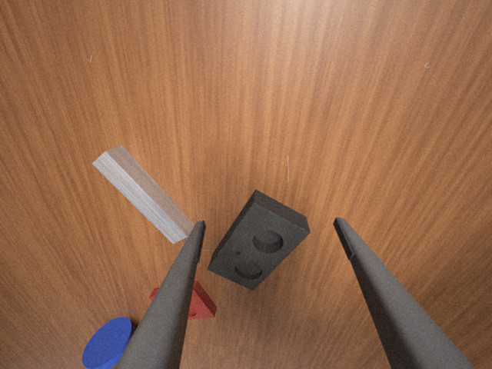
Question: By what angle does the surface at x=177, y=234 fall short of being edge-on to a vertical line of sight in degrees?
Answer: 90

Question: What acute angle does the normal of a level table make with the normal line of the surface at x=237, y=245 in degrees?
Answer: 0

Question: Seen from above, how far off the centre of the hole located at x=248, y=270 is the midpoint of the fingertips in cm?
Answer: 10

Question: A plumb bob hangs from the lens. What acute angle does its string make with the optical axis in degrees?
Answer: 28

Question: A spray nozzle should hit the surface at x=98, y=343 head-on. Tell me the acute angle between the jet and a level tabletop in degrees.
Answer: 0

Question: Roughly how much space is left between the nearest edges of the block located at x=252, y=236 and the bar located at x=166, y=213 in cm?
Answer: 3

